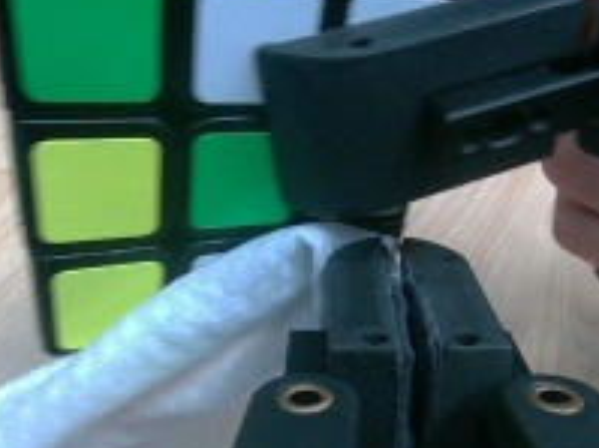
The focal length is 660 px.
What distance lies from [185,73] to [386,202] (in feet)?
0.101

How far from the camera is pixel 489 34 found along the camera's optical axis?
0.258 ft

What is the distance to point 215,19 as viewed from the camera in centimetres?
7.5

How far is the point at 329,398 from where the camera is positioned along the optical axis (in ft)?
0.229

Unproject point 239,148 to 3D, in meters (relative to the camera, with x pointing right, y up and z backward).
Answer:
(-0.008, 0.010, -0.086)

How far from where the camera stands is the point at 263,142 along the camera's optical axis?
0.087 metres

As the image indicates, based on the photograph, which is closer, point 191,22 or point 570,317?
point 191,22

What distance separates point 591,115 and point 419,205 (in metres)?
0.205

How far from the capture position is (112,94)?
0.258ft

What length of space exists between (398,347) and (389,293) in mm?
12

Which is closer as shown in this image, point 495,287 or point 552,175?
point 552,175

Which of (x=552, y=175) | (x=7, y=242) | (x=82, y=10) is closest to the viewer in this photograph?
(x=82, y=10)

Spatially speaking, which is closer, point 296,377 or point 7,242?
point 296,377

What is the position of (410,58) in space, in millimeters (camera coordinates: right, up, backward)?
(13, 19, -77)

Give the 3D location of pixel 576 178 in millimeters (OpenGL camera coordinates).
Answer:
(68, 11, -159)

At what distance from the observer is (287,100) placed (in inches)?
3.15

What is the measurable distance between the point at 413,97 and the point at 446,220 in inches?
8.47

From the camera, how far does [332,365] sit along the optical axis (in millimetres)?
77

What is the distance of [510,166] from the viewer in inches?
3.57

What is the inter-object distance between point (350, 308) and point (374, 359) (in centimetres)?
1.0

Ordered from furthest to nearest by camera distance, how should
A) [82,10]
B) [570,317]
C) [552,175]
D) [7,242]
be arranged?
[570,317] > [7,242] > [552,175] > [82,10]

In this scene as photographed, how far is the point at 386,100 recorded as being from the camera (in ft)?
0.259
